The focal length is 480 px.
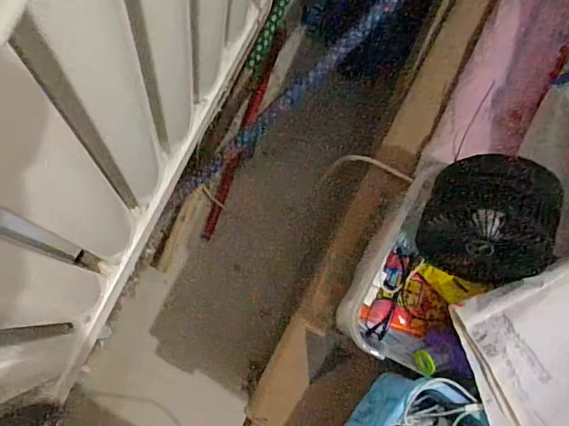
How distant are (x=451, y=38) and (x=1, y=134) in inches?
29.94

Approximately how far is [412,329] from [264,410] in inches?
10.08

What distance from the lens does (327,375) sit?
27.91 inches

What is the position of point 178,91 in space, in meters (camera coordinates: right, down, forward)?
(-0.143, -0.154, 0.666)

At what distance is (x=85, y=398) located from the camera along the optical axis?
99.7 centimetres

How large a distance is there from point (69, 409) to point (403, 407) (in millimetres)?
770

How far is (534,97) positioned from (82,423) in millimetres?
1061

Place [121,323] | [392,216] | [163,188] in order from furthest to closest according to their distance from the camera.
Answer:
[121,323] > [163,188] > [392,216]

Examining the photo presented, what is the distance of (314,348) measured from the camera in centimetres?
71.8

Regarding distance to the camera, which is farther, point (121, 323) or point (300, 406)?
point (121, 323)

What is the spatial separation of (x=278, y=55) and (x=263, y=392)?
2.684 ft

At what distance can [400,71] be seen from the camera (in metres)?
0.89

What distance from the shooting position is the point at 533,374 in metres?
0.60

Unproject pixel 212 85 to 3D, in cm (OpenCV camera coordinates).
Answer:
(-11.8, -19.5, 81.4)

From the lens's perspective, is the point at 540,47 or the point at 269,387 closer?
the point at 269,387

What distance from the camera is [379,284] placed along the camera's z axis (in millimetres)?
680

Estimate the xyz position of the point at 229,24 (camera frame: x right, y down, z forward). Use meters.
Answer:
(-0.085, -0.269, 0.769)

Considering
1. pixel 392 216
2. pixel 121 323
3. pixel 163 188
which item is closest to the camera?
pixel 392 216

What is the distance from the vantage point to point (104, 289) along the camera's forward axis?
0.71m

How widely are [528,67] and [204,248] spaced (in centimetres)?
70.7

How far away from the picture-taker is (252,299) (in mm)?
1096

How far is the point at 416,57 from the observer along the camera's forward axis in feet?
2.88

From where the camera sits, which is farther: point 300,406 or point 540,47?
point 540,47
